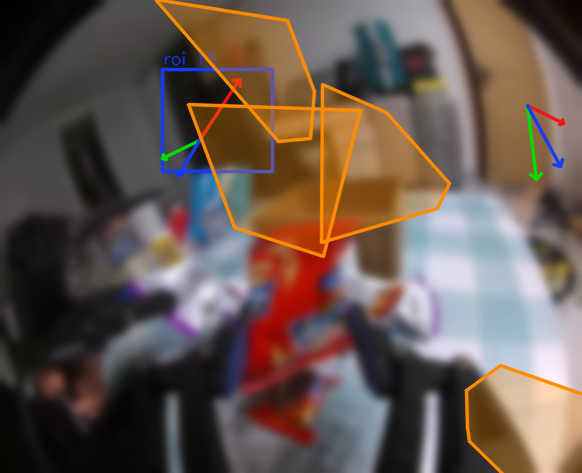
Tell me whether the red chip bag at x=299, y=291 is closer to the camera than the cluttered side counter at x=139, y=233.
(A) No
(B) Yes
(B) Yes
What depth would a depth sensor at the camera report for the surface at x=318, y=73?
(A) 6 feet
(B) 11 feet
(A) 6 feet
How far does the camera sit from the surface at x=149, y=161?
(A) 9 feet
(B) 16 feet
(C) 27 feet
(A) 9 feet
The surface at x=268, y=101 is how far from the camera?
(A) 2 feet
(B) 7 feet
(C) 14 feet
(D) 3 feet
(B) 7 feet
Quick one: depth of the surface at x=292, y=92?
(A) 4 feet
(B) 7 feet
(B) 7 feet
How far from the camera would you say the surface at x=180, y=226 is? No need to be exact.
3 feet
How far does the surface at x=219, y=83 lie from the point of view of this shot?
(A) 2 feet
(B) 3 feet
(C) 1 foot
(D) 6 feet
(D) 6 feet
